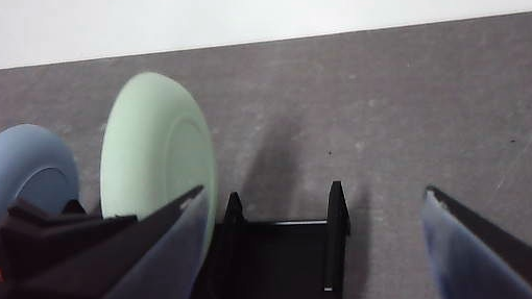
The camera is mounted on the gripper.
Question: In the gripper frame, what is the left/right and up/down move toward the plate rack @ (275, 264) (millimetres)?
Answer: In the gripper's own frame, pointing the fingers straight at the plate rack @ (275, 264) calls for a shift of 42 mm left and 266 mm down.

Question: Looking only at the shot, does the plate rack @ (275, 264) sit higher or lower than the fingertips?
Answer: In the shot, the plate rack @ (275, 264) appears lower than the fingertips.

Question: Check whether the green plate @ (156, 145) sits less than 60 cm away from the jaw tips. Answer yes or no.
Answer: Yes

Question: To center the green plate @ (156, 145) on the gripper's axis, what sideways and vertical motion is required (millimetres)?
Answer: To center the green plate @ (156, 145) on the tool axis, the gripper moves 127 mm left and 93 mm down.

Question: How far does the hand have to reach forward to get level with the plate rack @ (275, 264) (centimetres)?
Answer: Projected onto the approach axis, the distance from the fingertips to the plate rack @ (275, 264) comes to 29 cm.

